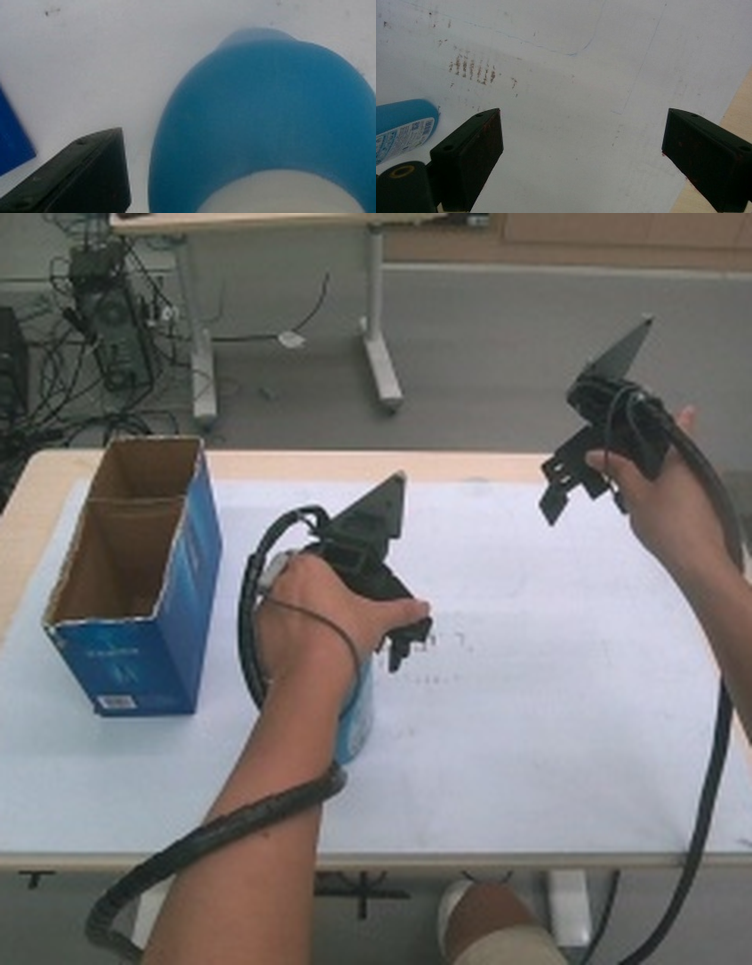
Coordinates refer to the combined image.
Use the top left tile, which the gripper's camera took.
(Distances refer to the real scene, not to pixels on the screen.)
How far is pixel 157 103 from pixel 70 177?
161 mm

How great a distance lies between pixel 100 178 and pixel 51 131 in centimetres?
17.7

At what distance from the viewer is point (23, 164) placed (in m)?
0.26

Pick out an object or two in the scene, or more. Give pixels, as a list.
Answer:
- blue bottle [268, 145]

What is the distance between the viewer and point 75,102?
245 mm

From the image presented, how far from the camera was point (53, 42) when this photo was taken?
239mm

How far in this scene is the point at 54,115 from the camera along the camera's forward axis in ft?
0.82

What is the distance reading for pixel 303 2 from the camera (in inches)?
8.28

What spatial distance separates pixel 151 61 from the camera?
9.14 inches

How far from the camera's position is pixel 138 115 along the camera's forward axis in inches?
9.48

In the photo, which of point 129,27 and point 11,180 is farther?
point 11,180

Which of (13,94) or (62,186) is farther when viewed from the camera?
(13,94)

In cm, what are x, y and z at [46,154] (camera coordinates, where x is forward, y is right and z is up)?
(25.4, -9.5, -3.4)

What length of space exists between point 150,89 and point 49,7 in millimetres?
79

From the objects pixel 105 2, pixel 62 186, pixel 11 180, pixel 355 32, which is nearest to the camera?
pixel 62 186

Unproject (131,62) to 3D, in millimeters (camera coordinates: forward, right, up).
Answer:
(235, -36, 28)

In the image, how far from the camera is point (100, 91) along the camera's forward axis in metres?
0.24
